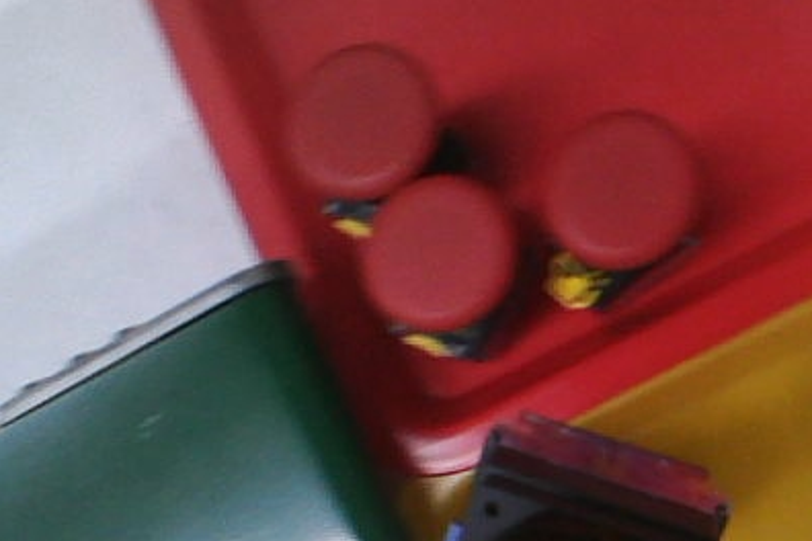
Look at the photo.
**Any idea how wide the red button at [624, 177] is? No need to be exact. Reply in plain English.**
Measured across, the red button at [624, 177] comes to 4 centimetres.

